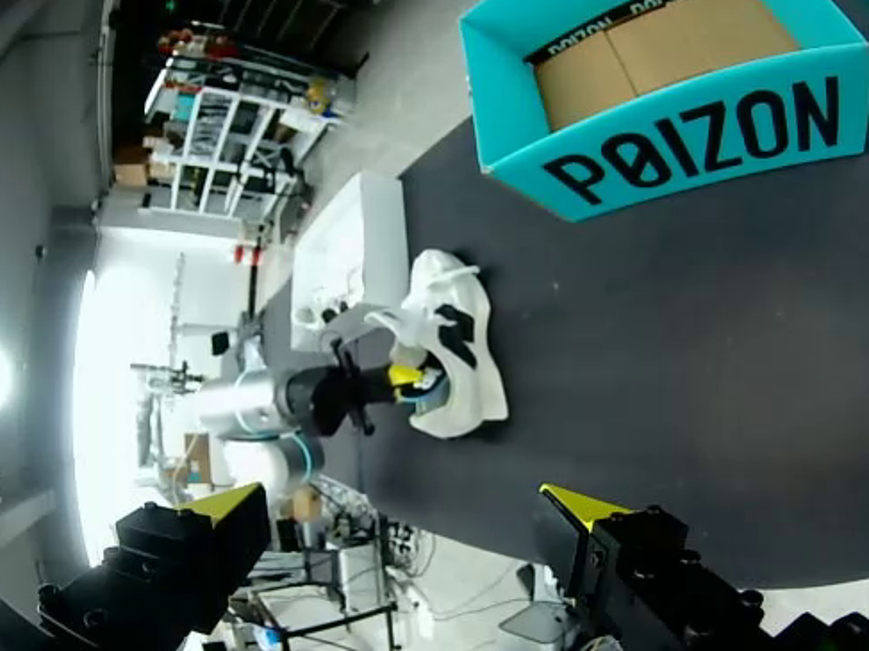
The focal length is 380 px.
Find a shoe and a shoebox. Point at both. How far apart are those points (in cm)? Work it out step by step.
Shoe: at (443, 316), depth ≈ 50.4 cm
Shoebox: at (602, 61), depth ≈ 33.1 cm
Gap across the image ≈ 39.5 cm
Depth gap = 50.4 - 33.1 = 17.3 cm
Distance = √(gap across the image² + depth gap²) = √(39.5² + 17.3²) = 43.1 cm
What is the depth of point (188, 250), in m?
4.529
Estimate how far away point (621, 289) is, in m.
0.358
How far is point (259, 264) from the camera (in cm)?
502.7
